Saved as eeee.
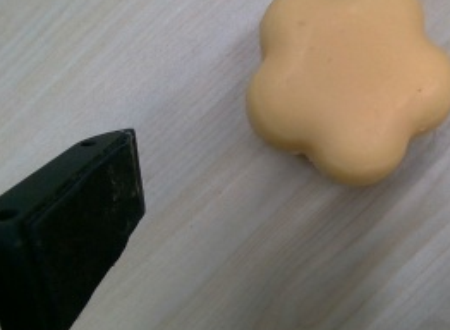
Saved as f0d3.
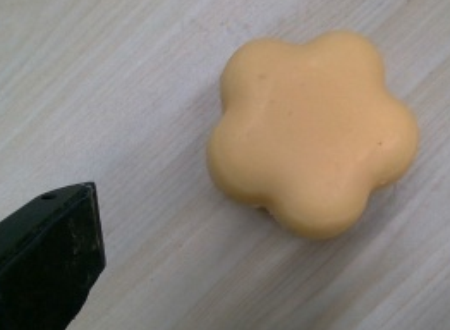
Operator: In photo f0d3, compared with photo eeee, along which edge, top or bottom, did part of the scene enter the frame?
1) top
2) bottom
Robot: 1
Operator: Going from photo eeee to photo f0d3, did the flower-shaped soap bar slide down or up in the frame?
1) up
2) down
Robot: 2
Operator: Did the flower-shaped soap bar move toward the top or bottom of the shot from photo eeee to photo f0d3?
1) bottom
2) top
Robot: 1
